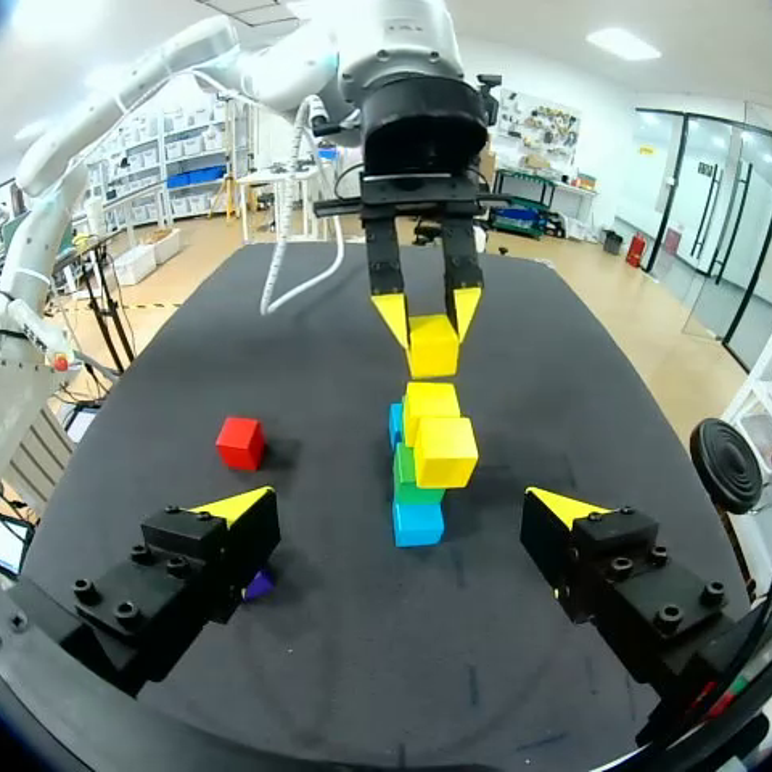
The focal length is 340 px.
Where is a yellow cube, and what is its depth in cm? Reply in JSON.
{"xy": [446, 443], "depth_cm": 18.1}
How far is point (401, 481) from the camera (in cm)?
19.5
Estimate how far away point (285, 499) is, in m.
0.233
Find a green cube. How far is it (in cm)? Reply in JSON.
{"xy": [407, 494], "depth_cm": 20.4}
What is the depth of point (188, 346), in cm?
36.0
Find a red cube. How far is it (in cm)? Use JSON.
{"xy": [238, 443], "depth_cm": 23.3}
